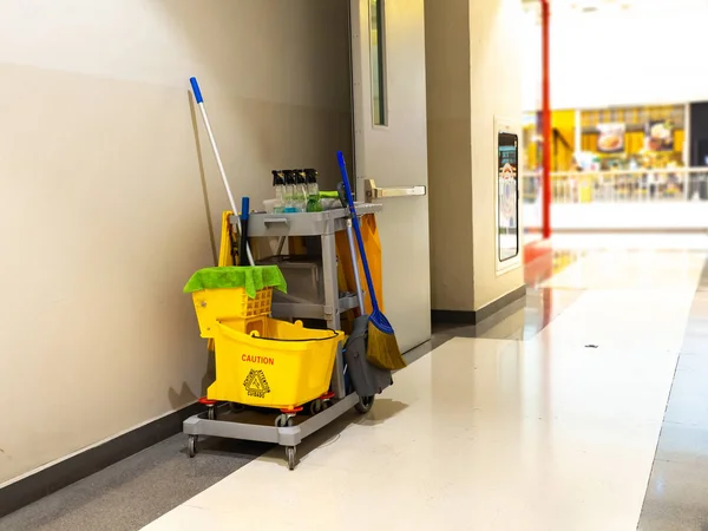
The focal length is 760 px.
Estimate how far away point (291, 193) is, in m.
3.246
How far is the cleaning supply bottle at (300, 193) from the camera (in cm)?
322.9
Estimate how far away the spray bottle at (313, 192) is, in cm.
322.9
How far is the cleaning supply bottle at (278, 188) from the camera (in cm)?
327.7
